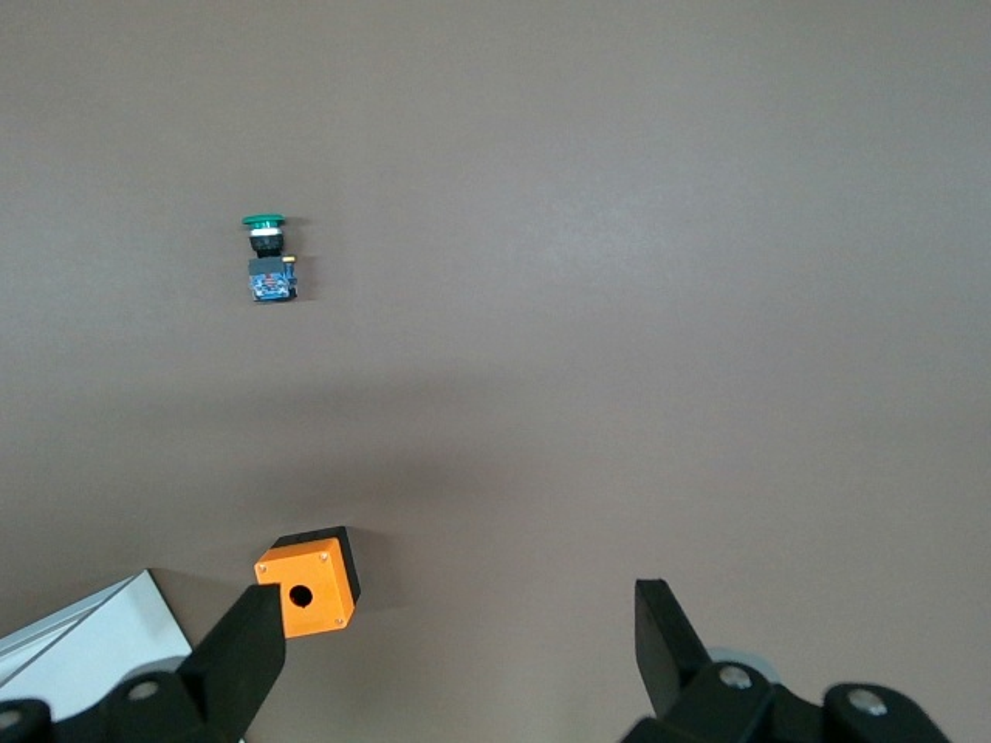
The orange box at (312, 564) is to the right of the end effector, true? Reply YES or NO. NO
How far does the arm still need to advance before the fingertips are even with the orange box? About 376 mm
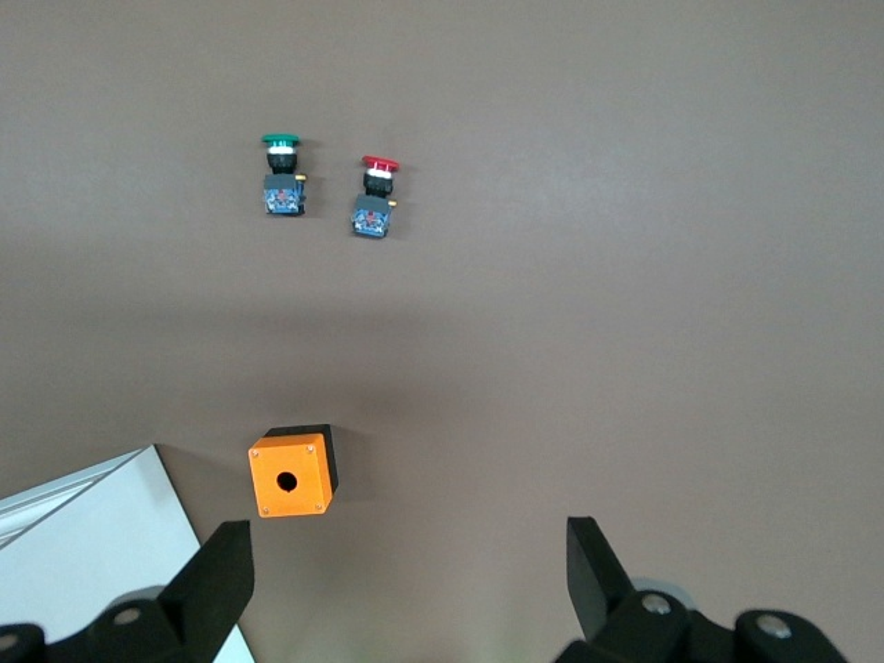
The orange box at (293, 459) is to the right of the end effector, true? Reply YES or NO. NO
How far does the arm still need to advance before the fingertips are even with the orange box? About 381 mm
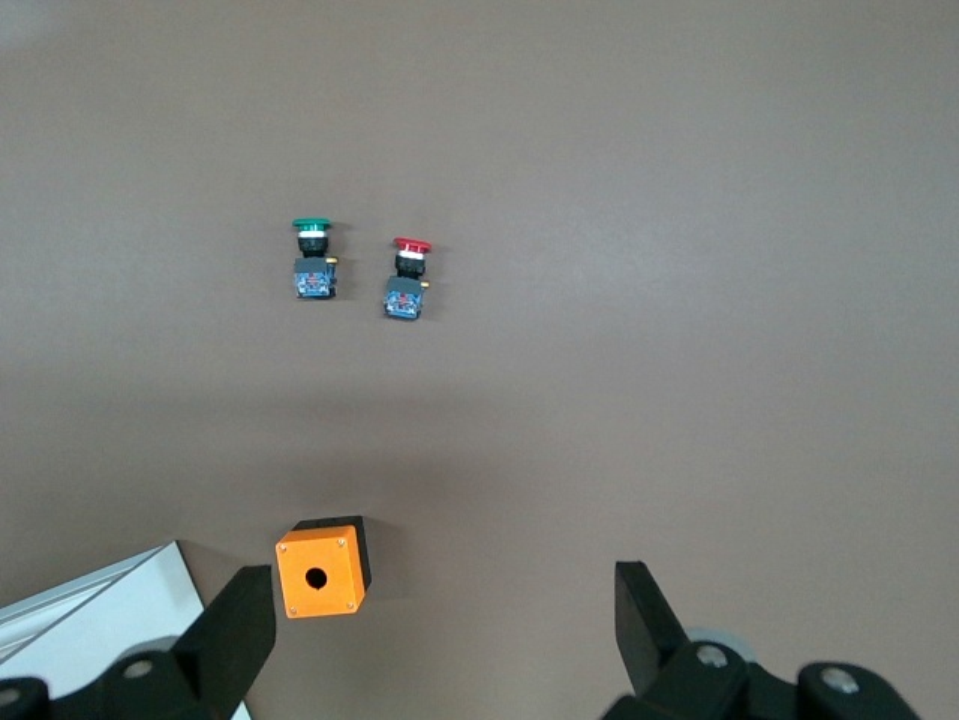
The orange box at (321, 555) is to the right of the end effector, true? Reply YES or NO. NO
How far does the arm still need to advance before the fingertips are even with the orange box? About 387 mm
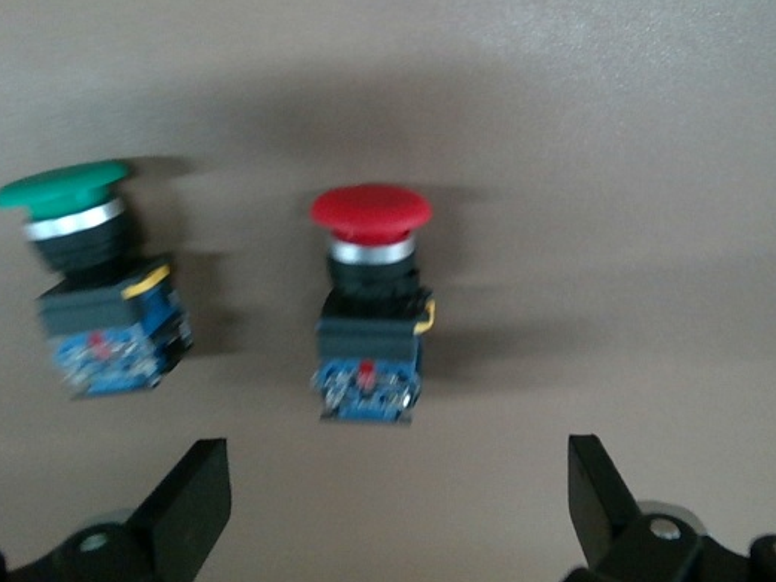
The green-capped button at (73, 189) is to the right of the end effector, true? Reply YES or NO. NO
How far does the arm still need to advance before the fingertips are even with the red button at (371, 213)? About 29 mm
